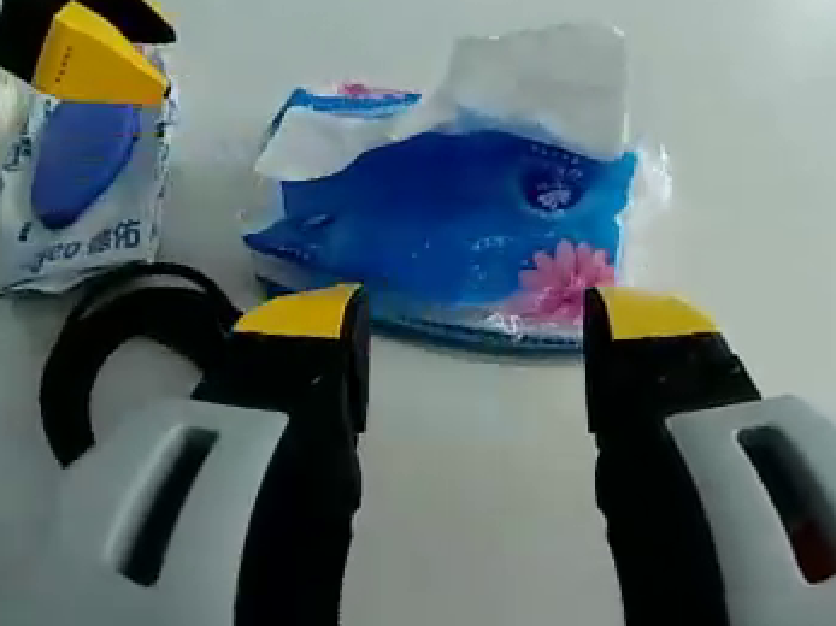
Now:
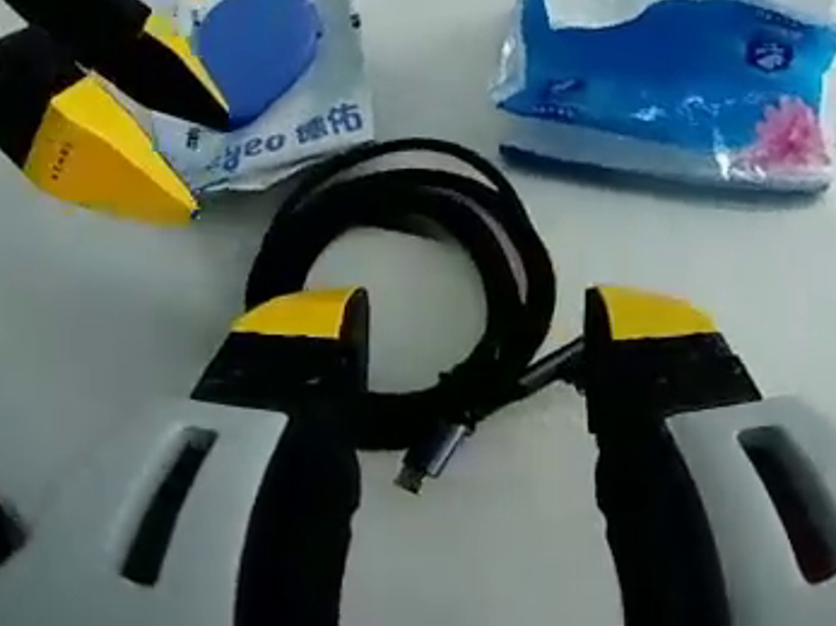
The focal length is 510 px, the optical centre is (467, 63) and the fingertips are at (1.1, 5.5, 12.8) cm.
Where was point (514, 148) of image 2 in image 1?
[268, 280]
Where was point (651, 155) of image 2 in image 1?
[400, 303]
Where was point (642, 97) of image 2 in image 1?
[395, 241]
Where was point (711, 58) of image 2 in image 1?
[478, 197]
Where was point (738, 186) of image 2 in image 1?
[504, 340]
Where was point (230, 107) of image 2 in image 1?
[52, 207]
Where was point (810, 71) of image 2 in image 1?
[603, 210]
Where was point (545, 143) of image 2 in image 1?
[295, 279]
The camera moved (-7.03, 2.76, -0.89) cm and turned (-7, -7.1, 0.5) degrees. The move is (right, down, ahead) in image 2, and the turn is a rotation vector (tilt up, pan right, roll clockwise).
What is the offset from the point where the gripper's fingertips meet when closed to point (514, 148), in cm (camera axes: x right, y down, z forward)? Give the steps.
Same point in image 1: (268, 280)
Lens distortion: too large to triangulate
Depth: about 19.6 cm
Right of the camera = (x - centre x) * depth / focal length = (514 - 467) * 19.6 / 510 = 1.8 cm
Down from the camera = (y - centre y) * depth / focal length = (148 - 63) * 19.6 / 510 = 3.3 cm
Offset = (right, down, depth) - fingertips = (1.8, 3.3, 19.6) - (1.1, 5.5, 12.8) = (0.7, -2.2, 6.8) cm
Would closing now pinch that exact spot? no
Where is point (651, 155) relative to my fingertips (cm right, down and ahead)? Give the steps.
Same point in image 1: (400, 303)
Lens distortion: too large to triangulate
Depth: about 17.7 cm
Right of the camera: about 6.8 cm
Down from the camera: about 3.4 cm
Offset = (right, down, depth) - fingertips = (6.8, 3.4, 17.7) - (1.1, 5.5, 12.8) = (5.7, -2.1, 4.9) cm
Would closing now pinch that exact spot? no
